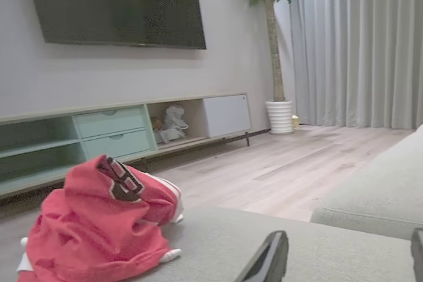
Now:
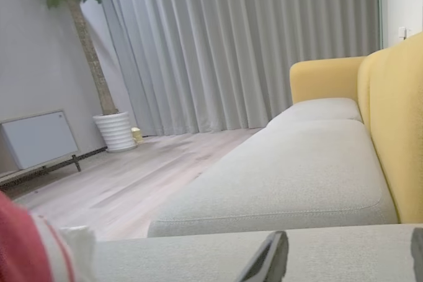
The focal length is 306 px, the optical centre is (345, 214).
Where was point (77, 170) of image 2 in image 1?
[246, 145]
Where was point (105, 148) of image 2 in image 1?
[269, 130]
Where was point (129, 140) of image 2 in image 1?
[289, 125]
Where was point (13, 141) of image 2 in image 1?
[208, 114]
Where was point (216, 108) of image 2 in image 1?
[365, 105]
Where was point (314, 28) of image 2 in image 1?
out of view
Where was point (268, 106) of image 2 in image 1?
[416, 108]
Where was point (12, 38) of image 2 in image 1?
[221, 30]
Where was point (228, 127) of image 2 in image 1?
[372, 124]
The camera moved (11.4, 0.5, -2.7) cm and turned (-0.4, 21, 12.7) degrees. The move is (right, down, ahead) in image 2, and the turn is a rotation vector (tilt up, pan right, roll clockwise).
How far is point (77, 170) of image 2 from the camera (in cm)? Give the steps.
In image 1: (246, 145)
Lens distortion: too large to triangulate
Estimated depth ≈ 249.8 cm
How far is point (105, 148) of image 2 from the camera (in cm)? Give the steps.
In image 1: (269, 130)
Lens distortion: too large to triangulate
Estimated depth ≈ 314.5 cm
